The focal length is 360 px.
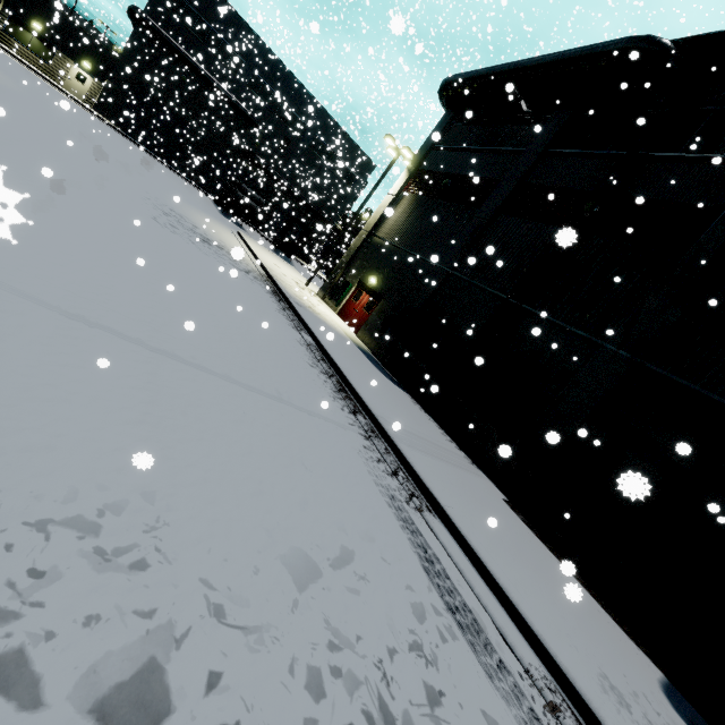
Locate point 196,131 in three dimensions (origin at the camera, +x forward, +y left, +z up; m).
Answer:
(36.53, 16.72, 23.23)

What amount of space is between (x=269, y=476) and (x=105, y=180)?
44.1 feet

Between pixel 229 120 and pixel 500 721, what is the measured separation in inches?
1828

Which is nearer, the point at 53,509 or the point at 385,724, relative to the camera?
the point at 53,509

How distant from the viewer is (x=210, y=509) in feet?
10.9

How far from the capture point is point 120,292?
19.3ft

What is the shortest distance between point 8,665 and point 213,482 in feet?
6.36

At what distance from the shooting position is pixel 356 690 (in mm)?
2766

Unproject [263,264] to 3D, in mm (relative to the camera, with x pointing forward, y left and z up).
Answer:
(18438, 5042, 4984)

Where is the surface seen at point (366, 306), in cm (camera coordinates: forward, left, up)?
(1916, -21, 296)

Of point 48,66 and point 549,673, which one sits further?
point 48,66

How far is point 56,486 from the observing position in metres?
2.59

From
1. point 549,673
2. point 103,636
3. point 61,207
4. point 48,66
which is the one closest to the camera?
point 103,636

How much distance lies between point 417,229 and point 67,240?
15319mm

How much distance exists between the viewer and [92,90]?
32125mm

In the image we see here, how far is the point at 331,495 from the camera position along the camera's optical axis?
4.83 metres

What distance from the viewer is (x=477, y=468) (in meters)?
10.8

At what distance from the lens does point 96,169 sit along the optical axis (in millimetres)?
12984

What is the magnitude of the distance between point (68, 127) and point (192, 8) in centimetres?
2579

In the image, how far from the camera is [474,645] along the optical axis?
4.13 m

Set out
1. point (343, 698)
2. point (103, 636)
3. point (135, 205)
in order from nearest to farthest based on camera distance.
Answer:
point (103, 636), point (343, 698), point (135, 205)

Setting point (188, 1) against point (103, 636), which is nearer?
point (103, 636)

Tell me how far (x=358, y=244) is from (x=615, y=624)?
19809mm
